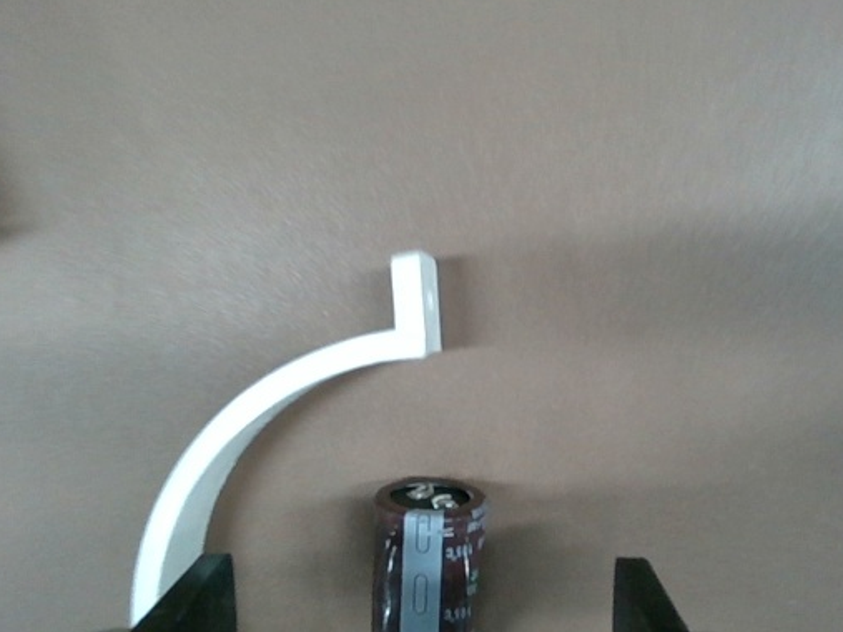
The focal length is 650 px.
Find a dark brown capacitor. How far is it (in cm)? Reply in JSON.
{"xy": [431, 519], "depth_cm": 15.5}
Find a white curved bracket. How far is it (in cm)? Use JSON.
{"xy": [177, 531], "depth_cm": 16.7}
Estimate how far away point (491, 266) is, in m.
0.17
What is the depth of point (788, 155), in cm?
16.6
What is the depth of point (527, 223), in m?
0.17
